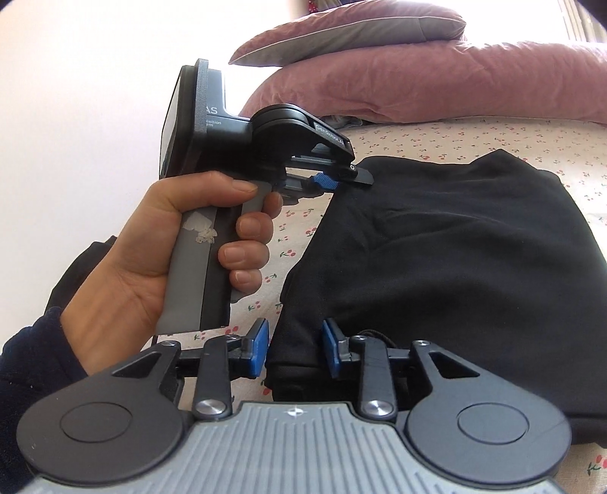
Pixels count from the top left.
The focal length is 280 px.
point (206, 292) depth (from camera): 15.5 cm.
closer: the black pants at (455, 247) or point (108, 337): Point (108, 337).
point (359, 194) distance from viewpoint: 24.4 cm.
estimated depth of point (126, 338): 14.6 cm.
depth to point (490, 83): 34.6 cm.
